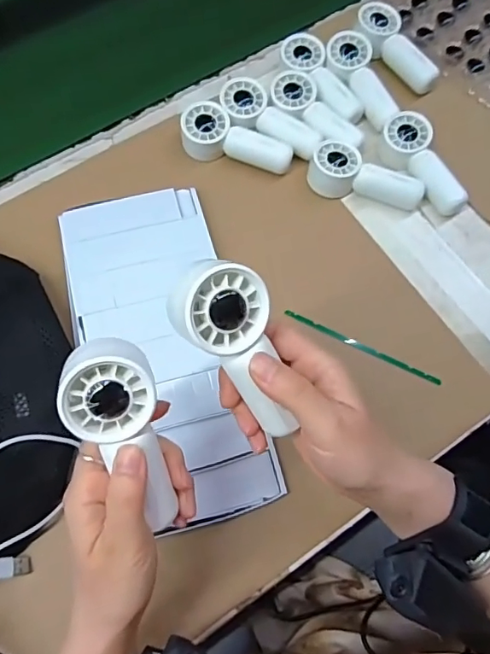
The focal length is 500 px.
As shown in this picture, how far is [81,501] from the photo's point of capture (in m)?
0.262

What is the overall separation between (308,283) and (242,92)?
203 millimetres

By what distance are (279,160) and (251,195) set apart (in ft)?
0.161

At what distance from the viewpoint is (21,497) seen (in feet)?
1.226

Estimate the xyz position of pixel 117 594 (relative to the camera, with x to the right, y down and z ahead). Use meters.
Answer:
(-0.065, 0.136, 0.252)

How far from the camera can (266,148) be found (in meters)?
0.477

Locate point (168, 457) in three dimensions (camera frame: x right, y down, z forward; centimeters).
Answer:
(-4.4, 7.5, 28.6)

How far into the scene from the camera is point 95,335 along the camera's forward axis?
414 millimetres

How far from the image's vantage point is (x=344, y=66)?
51.4cm

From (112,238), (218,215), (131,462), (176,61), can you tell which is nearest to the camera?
(131,462)

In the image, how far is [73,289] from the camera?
434mm

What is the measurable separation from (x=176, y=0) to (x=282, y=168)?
319 mm

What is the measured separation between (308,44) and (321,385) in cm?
41.1

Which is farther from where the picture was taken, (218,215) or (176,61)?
(176,61)

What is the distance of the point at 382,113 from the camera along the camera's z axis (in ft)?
1.651

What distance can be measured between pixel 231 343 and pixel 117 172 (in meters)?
0.310

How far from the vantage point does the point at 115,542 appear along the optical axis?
0.818 feet

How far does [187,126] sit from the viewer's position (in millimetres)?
475

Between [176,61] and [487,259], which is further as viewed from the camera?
[176,61]

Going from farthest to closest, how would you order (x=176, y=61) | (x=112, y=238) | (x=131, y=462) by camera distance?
1. (x=176, y=61)
2. (x=112, y=238)
3. (x=131, y=462)

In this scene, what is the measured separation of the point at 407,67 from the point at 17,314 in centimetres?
46.2

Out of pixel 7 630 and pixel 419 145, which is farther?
pixel 419 145

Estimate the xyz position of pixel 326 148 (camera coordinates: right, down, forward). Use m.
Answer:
(0.079, -0.174, 0.481)
